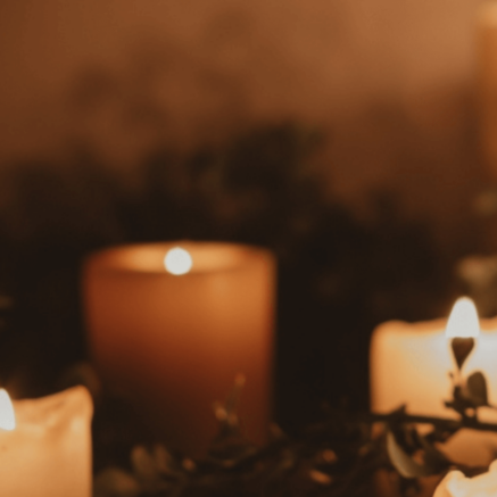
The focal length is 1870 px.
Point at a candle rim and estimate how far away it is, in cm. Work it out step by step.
Pixel: (158, 249)
Endpoints: (85, 264), (272, 256)
Size in the image = √((272 - 85)² + (264 - 256)²) = 187 px
Physical size ≈ 7.1 cm
Distance from the camera = focal length · physical size / size in the image = 1870 · 7.1 / 187 = 71.0 cm
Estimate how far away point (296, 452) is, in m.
0.572
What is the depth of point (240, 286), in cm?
67.3
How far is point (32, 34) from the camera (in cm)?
77.2
